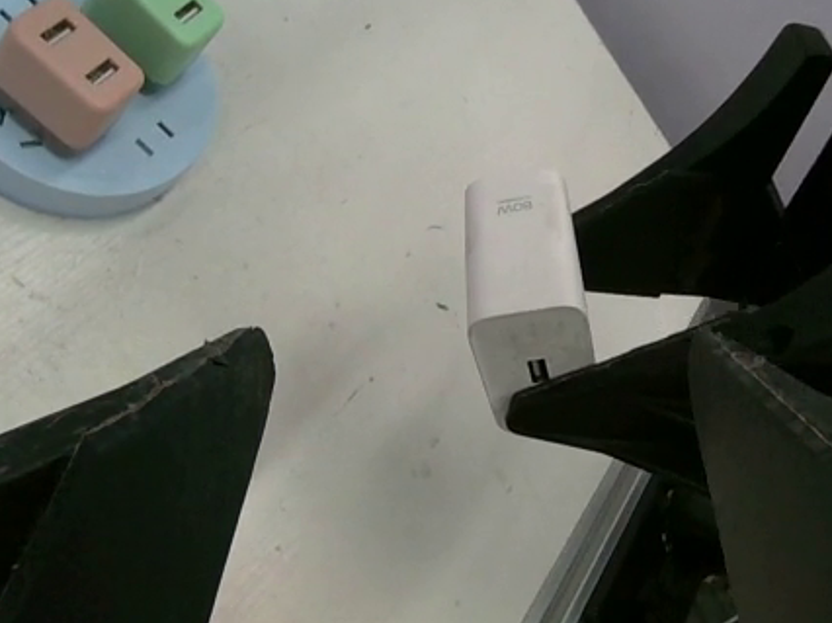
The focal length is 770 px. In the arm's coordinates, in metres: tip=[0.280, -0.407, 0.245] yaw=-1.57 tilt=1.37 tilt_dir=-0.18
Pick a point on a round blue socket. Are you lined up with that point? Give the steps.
Round blue socket: pixel (161, 133)
Where the gripper would land, going straight down: (123, 471)
Gap right in the picture ≈ -0.022 m (measured parallel to the ground, though from here the point appears right of the landing spot)
Gap up in the picture ≈ 0.130 m
Picture right, in the arm's axes = (cos(yaw), sin(yaw)) = (cos(-1.57), sin(-1.57)) = (0.001, -1.000)
Picture up, in the arm's axes = (-sin(yaw), cos(yaw)) = (1.000, 0.001)
Move = gap right × picture right + gap up × picture up = -0.022 × (0.001, -1.000) + 0.130 × (1.000, 0.001) = (0.130, 0.022) m
Goal = tip + move = (0.280, -0.407) + (0.130, 0.022) = (0.410, -0.385) m
Distance to move = √(0.130² + 0.022²) = 0.132 m
Lined up (within 0.02 m)? 0.132 ≥ 0.02, so no
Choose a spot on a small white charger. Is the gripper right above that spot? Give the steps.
Small white charger: pixel (530, 334)
Where the gripper would land, going straight down: (123, 471)
Gap right in the picture ≈ 0.040 m
Gap up in the picture ≈ 0.018 m
Picture right, in the arm's axes = (cos(yaw), sin(yaw)) = (cos(-1.57), sin(-1.57)) = (0.001, -1.000)
Picture up, in the arm's axes = (-sin(yaw), cos(yaw)) = (1.000, 0.001)
Move = gap right × picture right + gap up × picture up = 0.040 × (0.001, -1.000) + 0.018 × (1.000, 0.001) = (0.018, -0.040) m
Goal = tip + move = (0.280, -0.407) + (0.018, -0.040) = (0.298, -0.447) m
Distance to move = √(0.018² + (-0.040)²) = 0.044 m
Lined up (within 0.02 m)? 0.044 ≥ 0.02, so no
